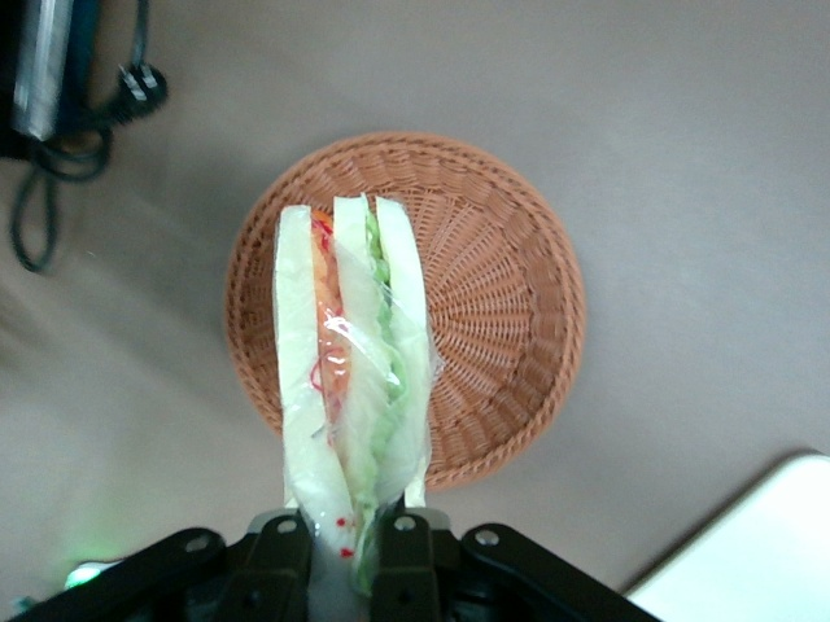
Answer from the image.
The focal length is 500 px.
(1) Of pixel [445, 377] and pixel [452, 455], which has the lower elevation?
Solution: pixel [445, 377]
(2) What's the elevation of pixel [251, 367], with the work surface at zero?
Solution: 2.1 in
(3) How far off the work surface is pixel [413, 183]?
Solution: 0.7 in
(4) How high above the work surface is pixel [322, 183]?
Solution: 1.5 in
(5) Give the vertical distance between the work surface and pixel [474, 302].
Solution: 0.6 in
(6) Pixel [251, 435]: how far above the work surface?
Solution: 0.0 in
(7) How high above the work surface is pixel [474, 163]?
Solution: 2.1 in
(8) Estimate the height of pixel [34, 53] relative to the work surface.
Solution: 4.0 in
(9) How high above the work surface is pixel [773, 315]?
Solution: 0.0 in
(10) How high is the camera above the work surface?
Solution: 17.5 in
